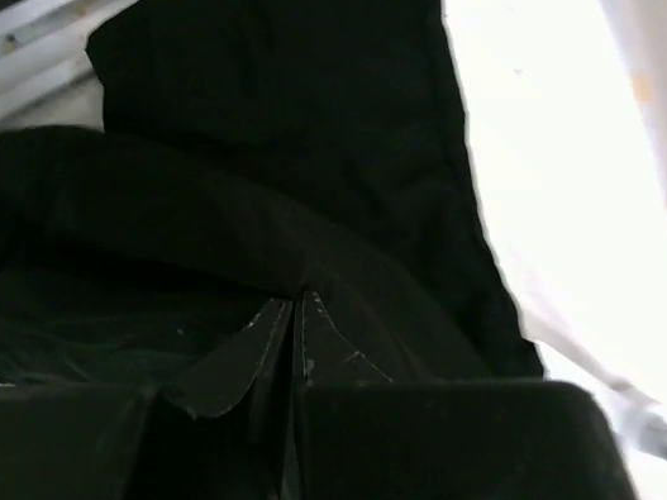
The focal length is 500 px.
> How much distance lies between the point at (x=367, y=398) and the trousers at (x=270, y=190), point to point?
9.6 inches
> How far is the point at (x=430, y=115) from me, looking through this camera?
12.2 inches
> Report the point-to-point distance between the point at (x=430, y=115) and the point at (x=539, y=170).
4.0 inches
